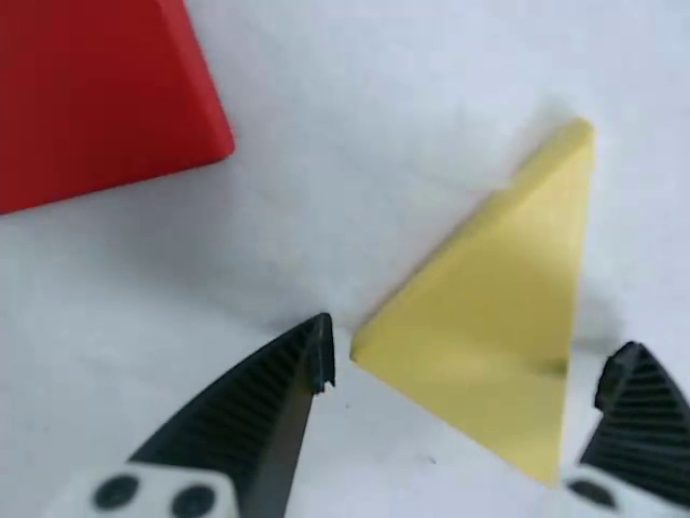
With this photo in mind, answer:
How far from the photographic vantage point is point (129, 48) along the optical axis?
0.086m

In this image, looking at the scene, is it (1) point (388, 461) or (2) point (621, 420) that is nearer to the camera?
(2) point (621, 420)

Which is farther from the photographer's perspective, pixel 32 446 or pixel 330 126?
pixel 32 446

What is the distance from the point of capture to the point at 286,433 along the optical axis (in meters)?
0.098

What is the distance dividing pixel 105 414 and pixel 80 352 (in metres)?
0.024

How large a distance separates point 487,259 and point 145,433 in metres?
0.114

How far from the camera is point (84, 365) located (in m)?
0.137

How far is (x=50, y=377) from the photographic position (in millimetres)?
140

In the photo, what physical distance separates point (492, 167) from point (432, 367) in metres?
0.054

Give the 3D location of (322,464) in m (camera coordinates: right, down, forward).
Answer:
(-0.010, 0.062, 0.149)

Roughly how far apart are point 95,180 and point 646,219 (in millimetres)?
116

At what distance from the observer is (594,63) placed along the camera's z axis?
0.090 metres

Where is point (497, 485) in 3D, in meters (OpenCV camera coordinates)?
(0.043, 0.069, 0.148)

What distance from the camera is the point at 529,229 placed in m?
0.108

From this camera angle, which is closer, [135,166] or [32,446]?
[135,166]

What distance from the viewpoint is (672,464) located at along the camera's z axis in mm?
80

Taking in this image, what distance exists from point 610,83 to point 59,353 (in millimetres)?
149

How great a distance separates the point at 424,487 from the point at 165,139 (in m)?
0.123

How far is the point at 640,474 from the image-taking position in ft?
0.260

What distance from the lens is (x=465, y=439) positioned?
14.0 cm

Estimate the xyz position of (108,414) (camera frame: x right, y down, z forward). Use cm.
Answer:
(-7.4, 4.6, 14.6)
